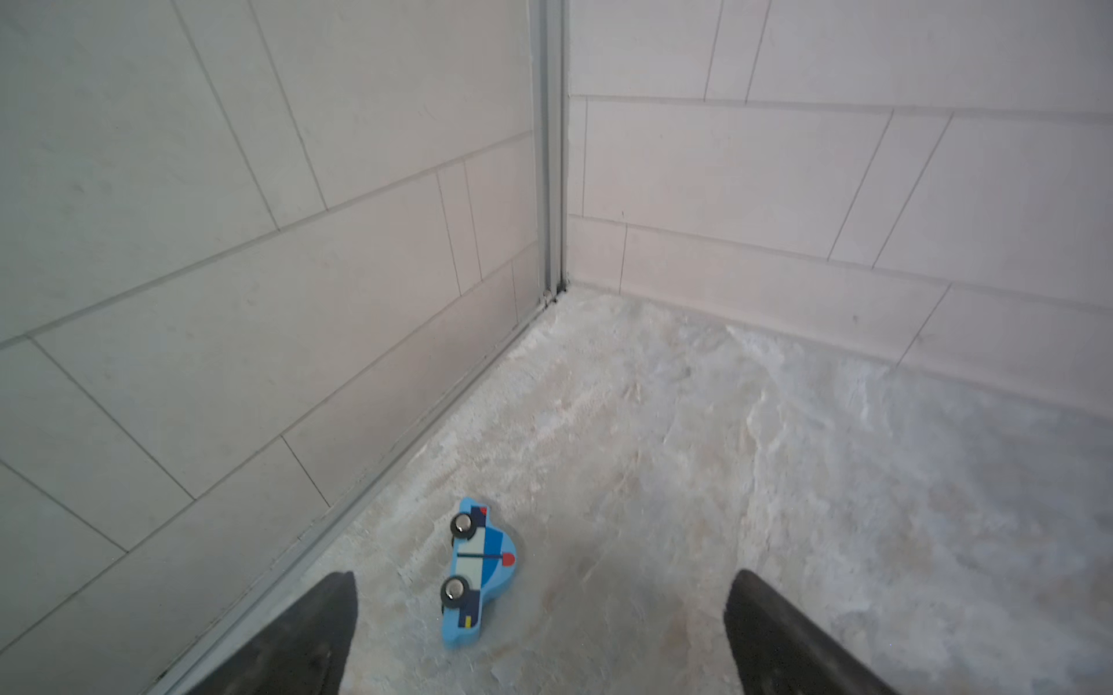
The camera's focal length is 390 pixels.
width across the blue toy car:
3.6 cm.
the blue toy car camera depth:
22.6 cm.
